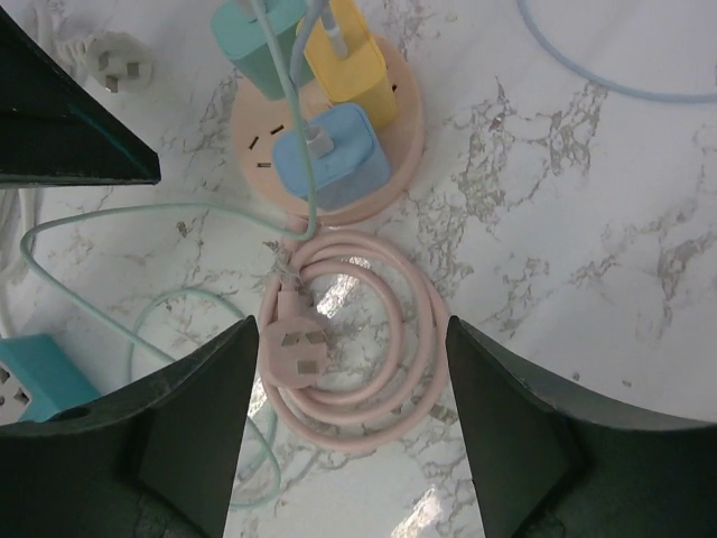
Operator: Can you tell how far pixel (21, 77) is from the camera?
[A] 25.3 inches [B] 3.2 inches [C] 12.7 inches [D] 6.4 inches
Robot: D
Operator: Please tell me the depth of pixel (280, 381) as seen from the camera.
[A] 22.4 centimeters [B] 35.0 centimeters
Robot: A
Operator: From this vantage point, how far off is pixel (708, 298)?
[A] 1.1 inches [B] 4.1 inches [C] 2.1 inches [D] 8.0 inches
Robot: D
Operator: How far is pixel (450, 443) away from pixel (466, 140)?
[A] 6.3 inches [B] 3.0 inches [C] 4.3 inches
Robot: A
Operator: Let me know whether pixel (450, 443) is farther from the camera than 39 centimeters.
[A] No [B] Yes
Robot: A
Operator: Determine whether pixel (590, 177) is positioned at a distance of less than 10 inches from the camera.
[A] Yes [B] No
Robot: A
